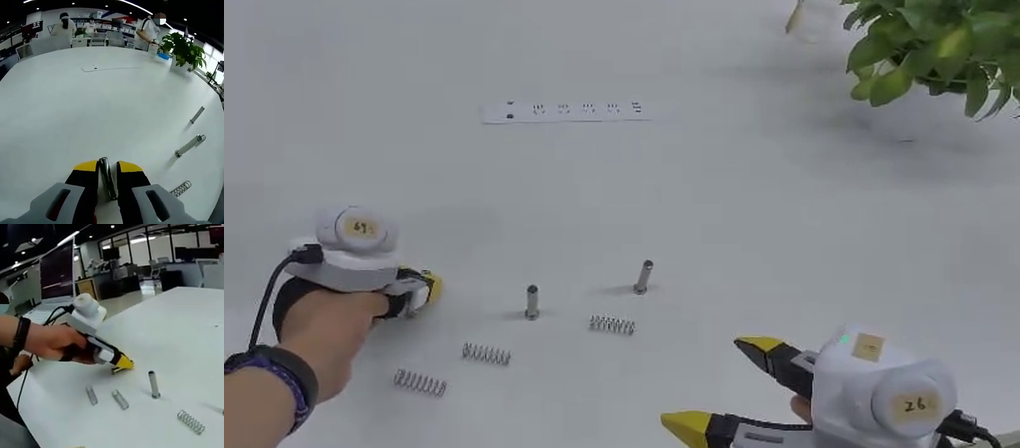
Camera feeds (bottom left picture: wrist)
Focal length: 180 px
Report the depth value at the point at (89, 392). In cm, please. 40.0 centimeters
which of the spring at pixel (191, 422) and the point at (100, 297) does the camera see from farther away the point at (100, 297)
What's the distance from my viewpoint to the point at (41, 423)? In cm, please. 35.1 centimeters
